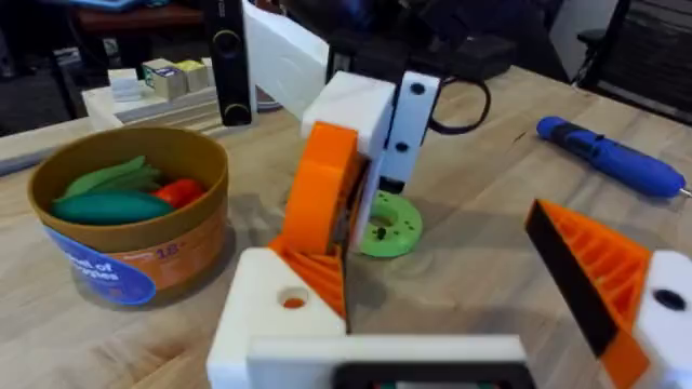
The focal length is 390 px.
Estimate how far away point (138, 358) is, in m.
0.287
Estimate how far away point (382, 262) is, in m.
0.388
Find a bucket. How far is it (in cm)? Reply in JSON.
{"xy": [141, 260], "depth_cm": 27.7}
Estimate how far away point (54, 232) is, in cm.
26.1
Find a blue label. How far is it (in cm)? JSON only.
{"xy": [119, 282], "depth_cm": 28.8}
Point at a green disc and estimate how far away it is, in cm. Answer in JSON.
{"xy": [395, 225], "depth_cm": 40.3}
